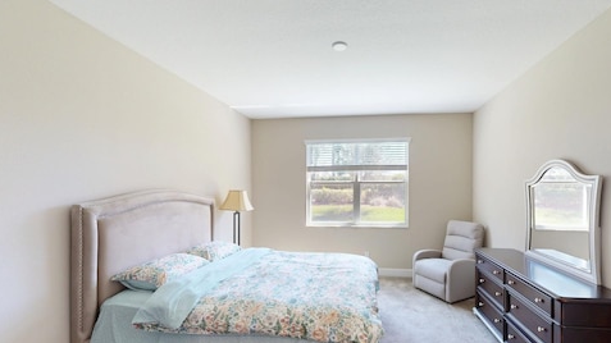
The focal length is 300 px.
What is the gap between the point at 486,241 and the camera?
379 centimetres

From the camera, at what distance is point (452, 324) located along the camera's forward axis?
2.85m

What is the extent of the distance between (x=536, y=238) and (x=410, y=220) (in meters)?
2.08

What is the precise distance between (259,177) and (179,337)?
3.38 meters

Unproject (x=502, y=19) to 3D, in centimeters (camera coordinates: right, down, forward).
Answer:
(140, -106, 200)

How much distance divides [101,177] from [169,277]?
0.91m

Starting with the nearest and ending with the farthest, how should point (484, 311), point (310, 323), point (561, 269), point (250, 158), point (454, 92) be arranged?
point (310, 323)
point (561, 269)
point (484, 311)
point (454, 92)
point (250, 158)

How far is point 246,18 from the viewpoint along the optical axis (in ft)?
7.27

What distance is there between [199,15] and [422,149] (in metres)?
3.57

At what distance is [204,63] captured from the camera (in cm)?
302

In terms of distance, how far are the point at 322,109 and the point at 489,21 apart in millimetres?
2659

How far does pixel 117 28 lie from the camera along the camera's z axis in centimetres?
247

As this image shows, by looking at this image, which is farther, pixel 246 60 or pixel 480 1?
pixel 246 60

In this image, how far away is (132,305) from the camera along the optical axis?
83.7 inches

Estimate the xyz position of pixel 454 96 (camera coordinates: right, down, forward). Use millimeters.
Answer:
(1936, -961, 3687)

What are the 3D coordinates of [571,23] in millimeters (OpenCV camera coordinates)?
(1936, -1070, 1996)

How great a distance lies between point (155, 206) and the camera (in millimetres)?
2820

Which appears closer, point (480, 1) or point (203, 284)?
point (480, 1)

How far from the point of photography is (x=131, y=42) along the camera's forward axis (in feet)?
8.80

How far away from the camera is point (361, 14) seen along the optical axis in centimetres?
207

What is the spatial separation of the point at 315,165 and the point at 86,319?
3.51 meters

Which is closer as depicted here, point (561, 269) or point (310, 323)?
point (310, 323)

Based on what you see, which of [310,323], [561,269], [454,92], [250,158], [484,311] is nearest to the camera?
[310,323]
